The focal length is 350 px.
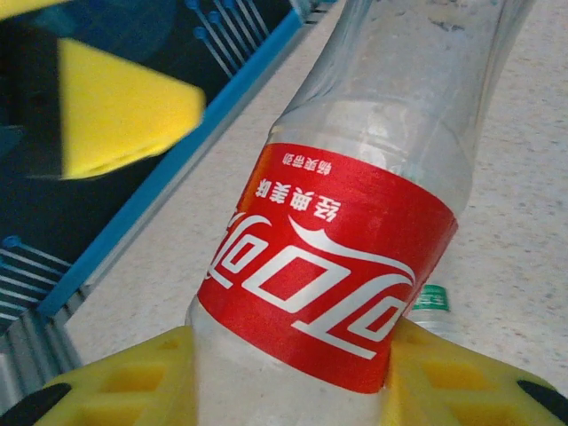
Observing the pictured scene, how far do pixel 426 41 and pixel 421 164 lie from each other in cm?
3.0

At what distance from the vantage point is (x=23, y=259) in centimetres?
51.6

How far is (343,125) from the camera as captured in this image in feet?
0.250

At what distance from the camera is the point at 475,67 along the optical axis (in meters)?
0.079

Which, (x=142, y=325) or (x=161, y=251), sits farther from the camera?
(x=161, y=251)

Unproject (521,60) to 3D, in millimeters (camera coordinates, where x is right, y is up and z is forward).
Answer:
(262, 173, 381)

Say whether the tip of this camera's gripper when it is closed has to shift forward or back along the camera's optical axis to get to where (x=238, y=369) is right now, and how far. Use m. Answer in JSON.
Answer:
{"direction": "back", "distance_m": 0.021}

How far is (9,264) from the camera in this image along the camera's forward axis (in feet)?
1.657

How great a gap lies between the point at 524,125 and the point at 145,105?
0.361m

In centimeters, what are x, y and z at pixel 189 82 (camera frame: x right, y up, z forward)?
(-16.2, 22.7, 58.4)

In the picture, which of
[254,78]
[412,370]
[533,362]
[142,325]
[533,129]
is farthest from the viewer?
[254,78]

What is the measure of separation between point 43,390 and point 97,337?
1.508 feet

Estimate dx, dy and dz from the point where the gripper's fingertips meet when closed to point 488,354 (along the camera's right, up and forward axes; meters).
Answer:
(0.156, -0.072, 0.173)

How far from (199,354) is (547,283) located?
300mm

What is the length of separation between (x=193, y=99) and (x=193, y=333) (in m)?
0.101

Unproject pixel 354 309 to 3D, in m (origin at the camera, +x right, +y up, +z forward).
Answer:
(0.014, -0.019, 0.072)

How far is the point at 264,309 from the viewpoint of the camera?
7.3cm

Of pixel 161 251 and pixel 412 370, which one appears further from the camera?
pixel 161 251

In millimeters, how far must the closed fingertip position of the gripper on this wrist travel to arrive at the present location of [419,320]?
200

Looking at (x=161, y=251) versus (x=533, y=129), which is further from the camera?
(x=161, y=251)

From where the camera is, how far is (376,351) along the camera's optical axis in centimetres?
7.4

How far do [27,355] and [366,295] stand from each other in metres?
0.600

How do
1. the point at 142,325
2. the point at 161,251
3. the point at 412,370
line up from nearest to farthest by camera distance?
the point at 412,370, the point at 142,325, the point at 161,251

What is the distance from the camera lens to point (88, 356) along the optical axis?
0.444 meters

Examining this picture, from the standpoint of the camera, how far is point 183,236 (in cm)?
47.6

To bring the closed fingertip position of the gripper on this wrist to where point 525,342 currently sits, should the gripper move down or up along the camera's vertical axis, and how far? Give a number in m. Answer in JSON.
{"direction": "down", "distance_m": 0.060}

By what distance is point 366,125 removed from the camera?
7.5 centimetres
